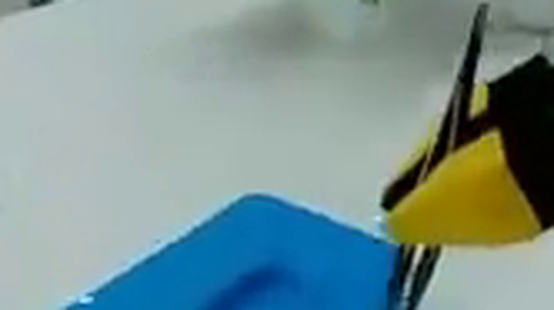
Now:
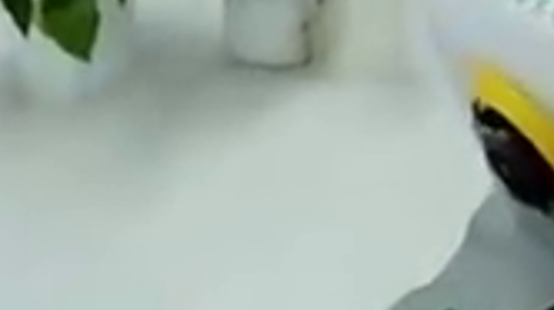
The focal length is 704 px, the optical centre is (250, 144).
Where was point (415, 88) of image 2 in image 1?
out of view
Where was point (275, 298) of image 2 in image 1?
hidden
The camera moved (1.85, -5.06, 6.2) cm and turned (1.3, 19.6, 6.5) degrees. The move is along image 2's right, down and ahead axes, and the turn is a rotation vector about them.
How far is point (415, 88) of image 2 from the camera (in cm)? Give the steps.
Match in image 1: out of view, so can't triangulate
Depth by eye ≈ 67.9 cm
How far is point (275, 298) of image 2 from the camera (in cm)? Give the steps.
Match in image 1: hidden, so can't triangulate
Depth by eye ≈ 42.5 cm
